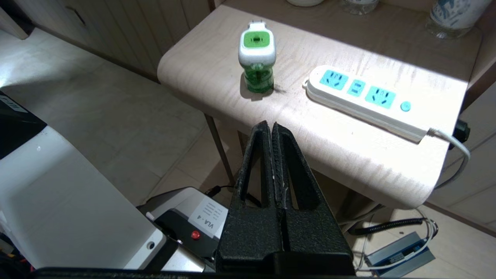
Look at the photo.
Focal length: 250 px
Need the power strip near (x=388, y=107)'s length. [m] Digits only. 0.153
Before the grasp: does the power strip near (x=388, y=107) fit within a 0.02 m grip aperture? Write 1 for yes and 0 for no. 0
